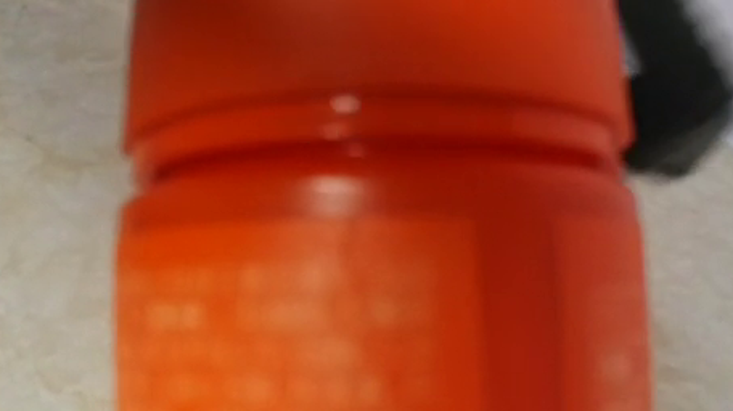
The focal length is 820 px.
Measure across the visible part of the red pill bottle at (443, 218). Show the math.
Actual span: about 4.4 cm
Edge pixels: (124, 218), (635, 218)
Span in pixels = 635 - 124 = 511 px
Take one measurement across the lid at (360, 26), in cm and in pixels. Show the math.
Actual span: about 4.3 cm
Edge pixels: (138, 25), (618, 28)
Span in pixels = sqrt((618 - 138)^2 + (28 - 25)^2) = 480 px
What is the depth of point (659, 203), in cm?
51.2
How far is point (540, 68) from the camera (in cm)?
6.3
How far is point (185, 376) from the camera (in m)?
0.060
